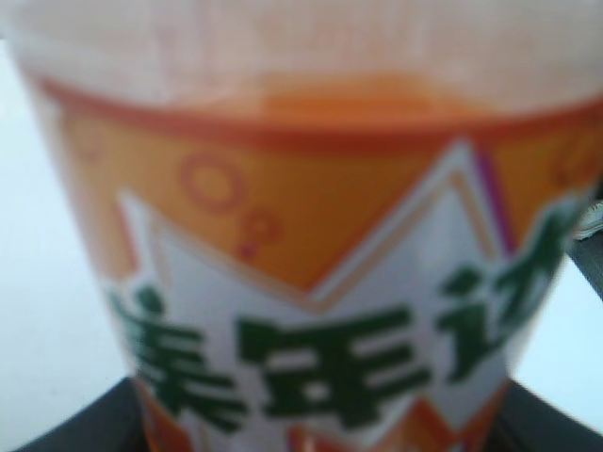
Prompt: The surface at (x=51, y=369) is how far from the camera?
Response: 16.9 centimetres or so.

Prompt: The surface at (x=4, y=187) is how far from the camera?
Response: 25.8 centimetres or so.

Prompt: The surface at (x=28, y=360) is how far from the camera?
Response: 17.2 centimetres or so.

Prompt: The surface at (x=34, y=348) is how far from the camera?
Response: 17.6 centimetres or so.

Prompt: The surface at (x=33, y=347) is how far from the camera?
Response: 17.7 centimetres or so.

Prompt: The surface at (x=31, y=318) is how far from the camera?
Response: 18.7 centimetres or so.

